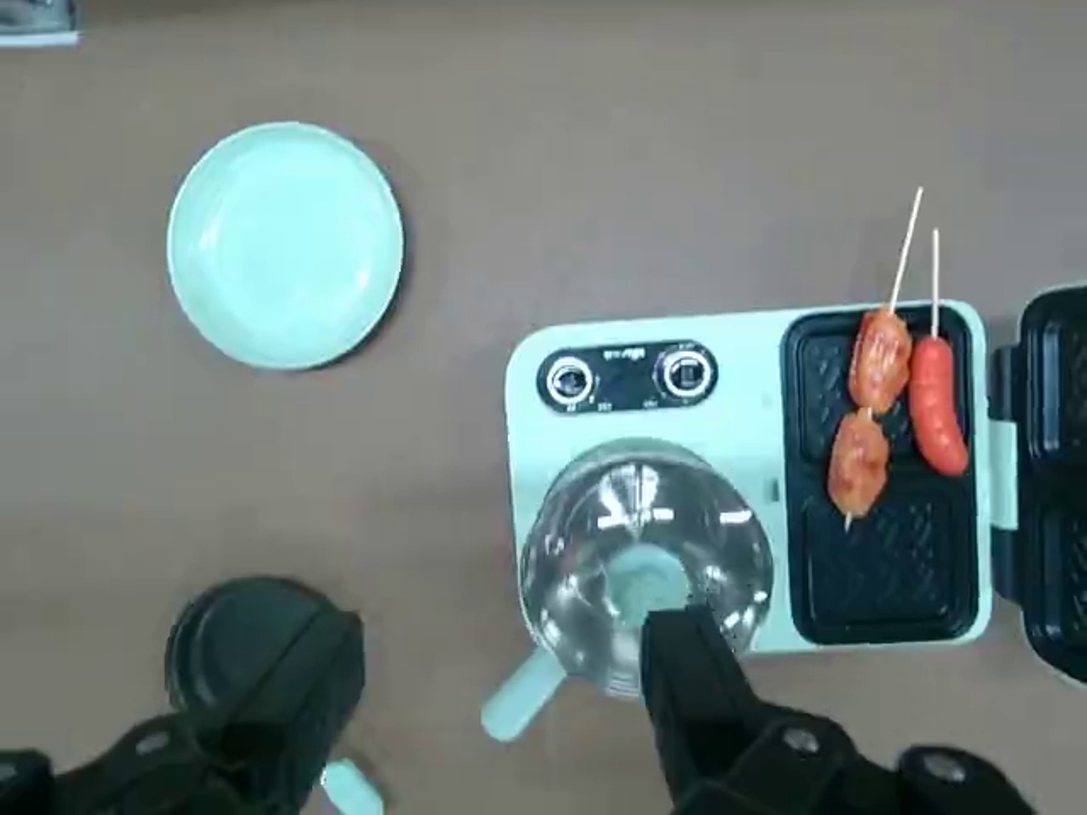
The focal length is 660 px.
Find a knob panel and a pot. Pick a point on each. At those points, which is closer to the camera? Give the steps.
Knob panel: pixel (627, 376), depth ≈ 49.1 cm
Pot: pixel (644, 569), depth ≈ 38.6 cm
Compare the depths: 38.6 < 49.1
Closer to the camera: pot
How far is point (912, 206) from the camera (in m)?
0.522
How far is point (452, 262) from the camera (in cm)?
54.9
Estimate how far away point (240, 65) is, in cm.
54.8
